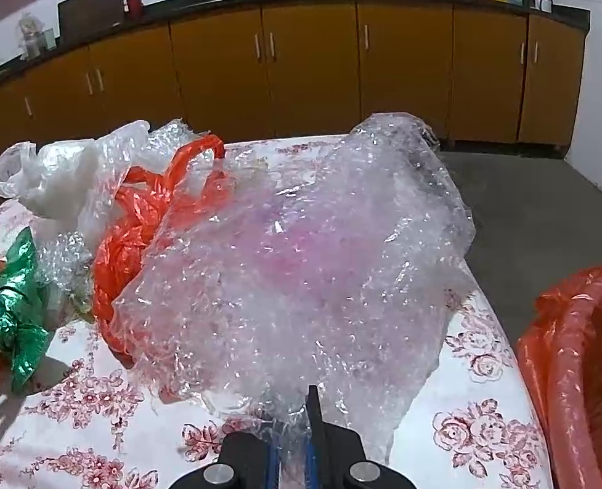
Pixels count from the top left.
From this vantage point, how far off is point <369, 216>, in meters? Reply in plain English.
0.150 m.

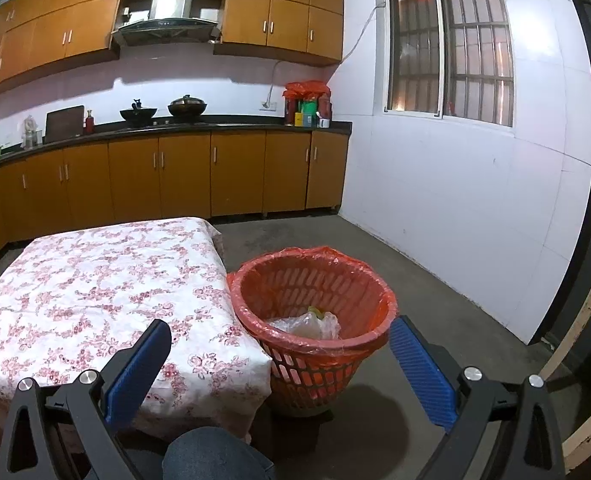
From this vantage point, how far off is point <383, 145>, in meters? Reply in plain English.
1.830 m.

